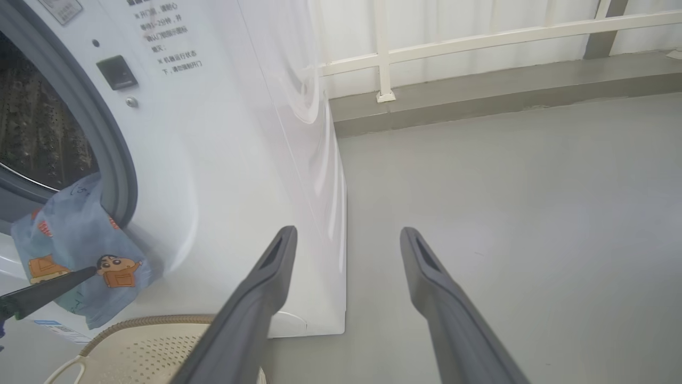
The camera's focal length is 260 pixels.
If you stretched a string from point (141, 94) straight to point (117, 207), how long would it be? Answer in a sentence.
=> The 3D distance between point (141, 94) and point (117, 207) comes to 147 mm.
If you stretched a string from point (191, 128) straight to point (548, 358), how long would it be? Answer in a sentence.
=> The 3D distance between point (191, 128) and point (548, 358) comes to 548 mm.
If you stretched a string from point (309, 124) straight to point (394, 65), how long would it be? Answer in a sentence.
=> The 3D distance between point (309, 124) and point (394, 65) comes to 877 mm.
